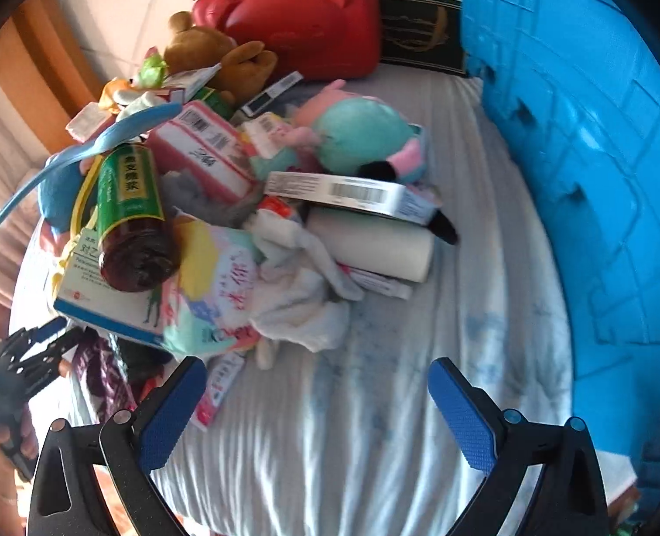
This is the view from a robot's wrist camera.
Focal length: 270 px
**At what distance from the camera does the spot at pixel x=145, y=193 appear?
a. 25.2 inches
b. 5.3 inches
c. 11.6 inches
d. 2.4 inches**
b

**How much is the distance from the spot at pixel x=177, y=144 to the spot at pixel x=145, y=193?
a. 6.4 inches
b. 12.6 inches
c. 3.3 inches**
c

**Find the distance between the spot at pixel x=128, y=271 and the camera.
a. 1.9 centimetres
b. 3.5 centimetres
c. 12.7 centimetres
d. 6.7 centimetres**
c

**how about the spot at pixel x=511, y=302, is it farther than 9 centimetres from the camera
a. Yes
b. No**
a

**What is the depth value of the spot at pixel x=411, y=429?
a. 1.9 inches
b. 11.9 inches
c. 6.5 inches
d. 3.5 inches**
c

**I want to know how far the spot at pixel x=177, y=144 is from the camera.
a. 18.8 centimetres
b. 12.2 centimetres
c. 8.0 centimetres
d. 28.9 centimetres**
a

